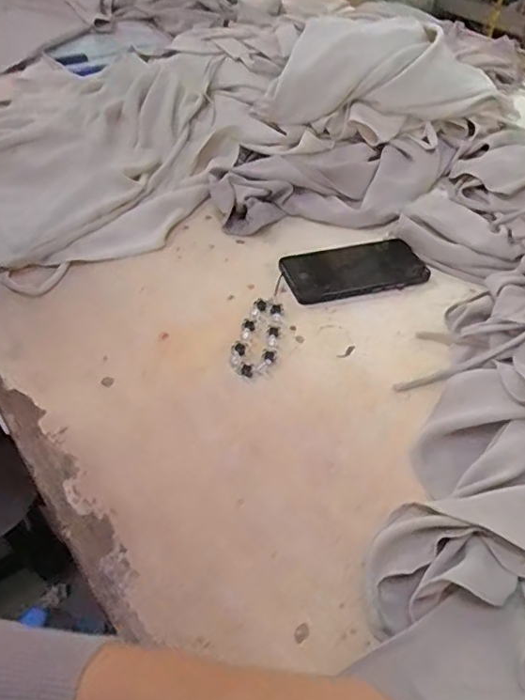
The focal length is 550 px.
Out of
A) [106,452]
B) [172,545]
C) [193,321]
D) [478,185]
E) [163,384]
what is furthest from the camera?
[478,185]

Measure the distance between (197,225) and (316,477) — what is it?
368 mm

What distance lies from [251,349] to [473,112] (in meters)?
0.589

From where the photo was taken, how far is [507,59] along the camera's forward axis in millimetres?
1064

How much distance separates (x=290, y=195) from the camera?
0.694 meters

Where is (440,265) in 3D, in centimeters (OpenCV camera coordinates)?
(21.0, -10.0, 63.9)

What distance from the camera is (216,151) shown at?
755 millimetres

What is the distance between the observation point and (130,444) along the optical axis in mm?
460

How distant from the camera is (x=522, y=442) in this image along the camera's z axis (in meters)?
0.447

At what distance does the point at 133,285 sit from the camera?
1.930 ft

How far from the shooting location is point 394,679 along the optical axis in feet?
1.139

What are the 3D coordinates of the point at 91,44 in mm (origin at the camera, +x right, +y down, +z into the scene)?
(-335, -599, 1049)

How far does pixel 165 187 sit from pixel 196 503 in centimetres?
44.5

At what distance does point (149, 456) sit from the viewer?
17.81 inches

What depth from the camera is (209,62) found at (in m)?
0.836

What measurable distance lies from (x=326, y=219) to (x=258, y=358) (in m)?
0.258

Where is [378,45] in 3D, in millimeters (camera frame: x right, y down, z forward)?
(170, -445, 783)

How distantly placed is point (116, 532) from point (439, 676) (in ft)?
0.773

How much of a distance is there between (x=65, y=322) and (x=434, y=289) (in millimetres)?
399

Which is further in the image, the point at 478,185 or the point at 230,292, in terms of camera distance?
the point at 478,185

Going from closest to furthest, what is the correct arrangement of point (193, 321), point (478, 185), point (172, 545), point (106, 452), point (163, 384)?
point (172, 545), point (106, 452), point (163, 384), point (193, 321), point (478, 185)

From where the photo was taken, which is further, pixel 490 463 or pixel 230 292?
pixel 230 292

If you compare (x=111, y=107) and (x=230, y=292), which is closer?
(x=230, y=292)
